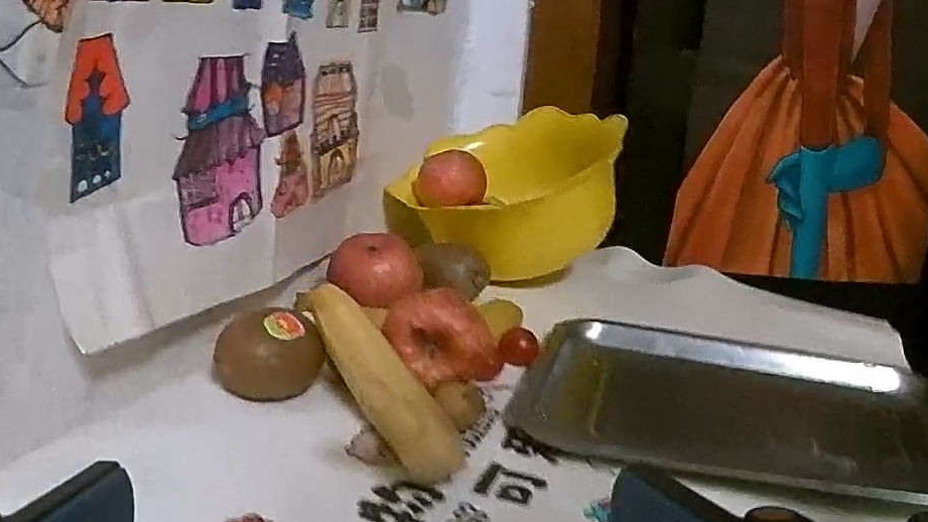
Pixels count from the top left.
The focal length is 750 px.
**Imagine a barrier running down the left edge of the frame. Which would be nearer to it sideways, the kiwi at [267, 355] or the apple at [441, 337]?**
The kiwi.

**If the wrist turned the camera toward the kiwi, would it be turning right or left?**
Left.

**To centre the metal tray at [609, 391] in the frame, would a left or right pan of the camera help?**
Right.

